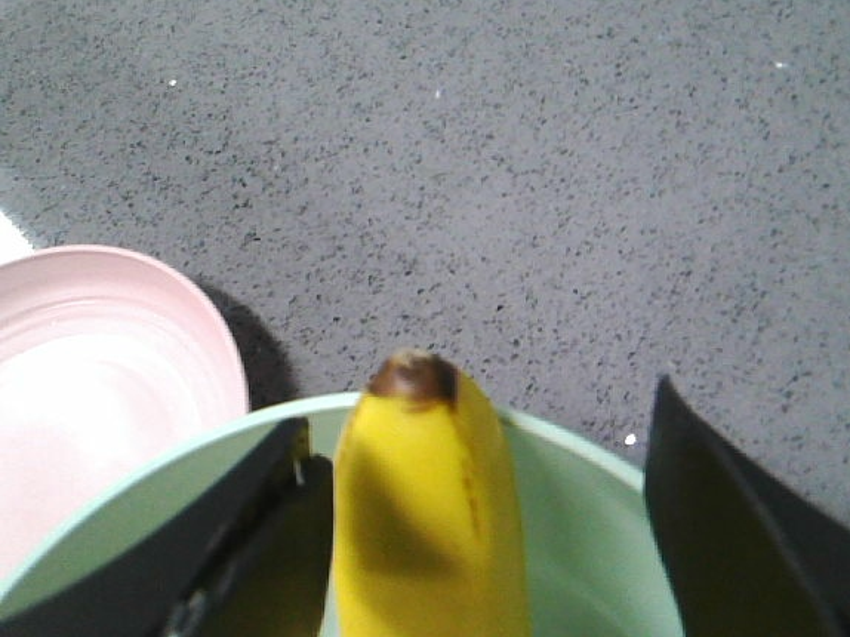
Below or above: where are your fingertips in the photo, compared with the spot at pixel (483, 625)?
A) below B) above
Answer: B
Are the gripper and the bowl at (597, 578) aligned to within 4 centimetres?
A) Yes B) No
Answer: B
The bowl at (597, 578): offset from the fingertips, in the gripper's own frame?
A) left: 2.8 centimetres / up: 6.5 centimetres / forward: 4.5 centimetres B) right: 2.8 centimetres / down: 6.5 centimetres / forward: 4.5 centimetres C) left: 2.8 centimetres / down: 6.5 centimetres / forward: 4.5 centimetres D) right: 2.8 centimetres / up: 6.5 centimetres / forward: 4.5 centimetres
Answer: B
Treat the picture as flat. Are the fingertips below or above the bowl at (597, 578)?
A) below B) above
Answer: B
